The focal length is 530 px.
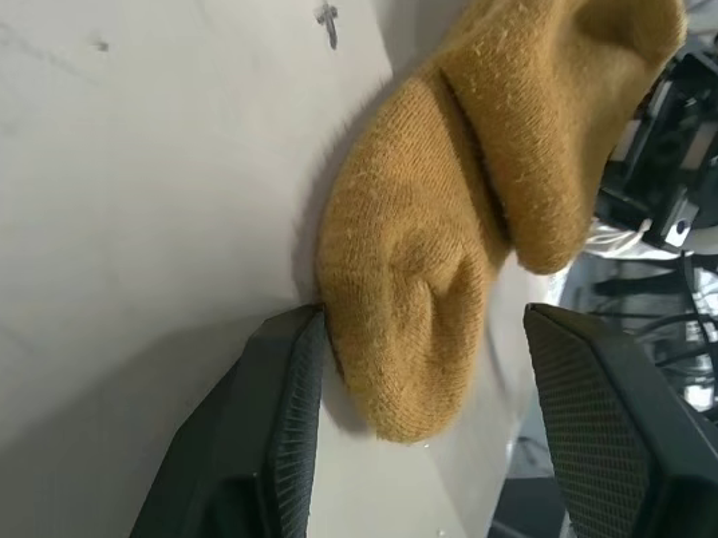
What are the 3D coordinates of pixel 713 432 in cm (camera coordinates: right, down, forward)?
(4.4, 2.1, 6.3)

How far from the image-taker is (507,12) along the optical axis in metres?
0.120

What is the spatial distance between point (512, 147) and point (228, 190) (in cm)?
7.5

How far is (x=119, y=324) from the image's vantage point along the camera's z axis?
0.073m

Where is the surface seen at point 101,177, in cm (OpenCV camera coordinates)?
(-3.4, -1.2, 7.2)

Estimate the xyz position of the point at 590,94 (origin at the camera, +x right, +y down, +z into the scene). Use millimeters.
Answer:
(67, -51, 152)

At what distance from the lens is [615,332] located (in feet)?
0.257

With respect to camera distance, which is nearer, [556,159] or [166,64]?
[166,64]

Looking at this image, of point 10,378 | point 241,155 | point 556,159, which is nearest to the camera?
point 10,378

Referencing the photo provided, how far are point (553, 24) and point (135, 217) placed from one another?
0.354 ft

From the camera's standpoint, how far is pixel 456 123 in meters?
0.129

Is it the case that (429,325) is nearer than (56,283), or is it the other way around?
(56,283)

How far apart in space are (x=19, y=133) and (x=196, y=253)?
0.090ft

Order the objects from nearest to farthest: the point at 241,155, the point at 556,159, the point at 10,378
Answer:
the point at 10,378 < the point at 241,155 < the point at 556,159

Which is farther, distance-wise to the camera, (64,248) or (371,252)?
(371,252)

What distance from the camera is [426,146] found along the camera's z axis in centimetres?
11.8

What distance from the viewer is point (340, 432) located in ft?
0.347

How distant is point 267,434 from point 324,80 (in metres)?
0.070

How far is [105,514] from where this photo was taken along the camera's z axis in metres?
0.070

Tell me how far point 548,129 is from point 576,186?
0.085 feet

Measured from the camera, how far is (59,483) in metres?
0.067

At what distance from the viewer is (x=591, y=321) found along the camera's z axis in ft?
0.279

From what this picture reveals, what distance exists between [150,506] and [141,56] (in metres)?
0.060
